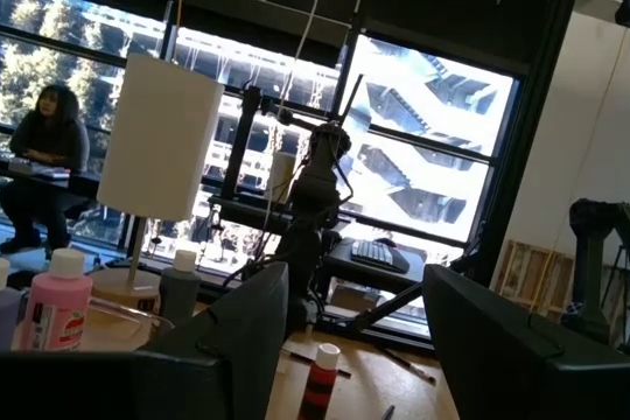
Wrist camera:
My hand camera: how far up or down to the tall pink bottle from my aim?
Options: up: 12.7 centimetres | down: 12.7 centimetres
down: 12.7 centimetres
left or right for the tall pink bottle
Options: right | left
left
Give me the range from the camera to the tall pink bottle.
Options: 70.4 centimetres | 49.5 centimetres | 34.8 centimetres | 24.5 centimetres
34.8 centimetres
